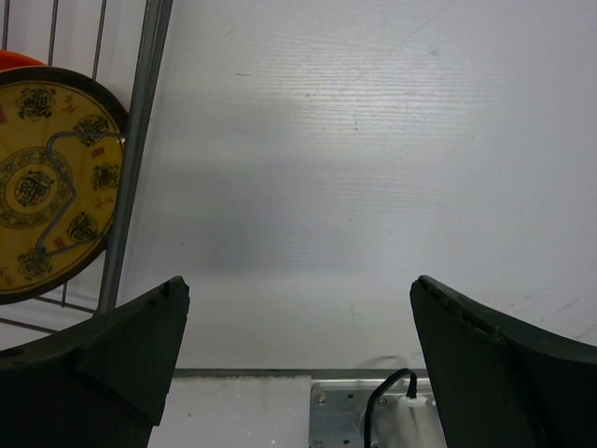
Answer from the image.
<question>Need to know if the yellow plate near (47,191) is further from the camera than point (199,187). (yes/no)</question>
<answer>no</answer>
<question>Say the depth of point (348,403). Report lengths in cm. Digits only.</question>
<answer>36</answer>
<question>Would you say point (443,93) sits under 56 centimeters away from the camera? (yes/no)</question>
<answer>yes</answer>
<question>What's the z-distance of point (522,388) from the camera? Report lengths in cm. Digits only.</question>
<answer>7</answer>
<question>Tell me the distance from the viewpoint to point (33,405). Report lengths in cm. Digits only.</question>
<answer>6</answer>
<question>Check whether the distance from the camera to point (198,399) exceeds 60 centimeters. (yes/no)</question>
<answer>no</answer>
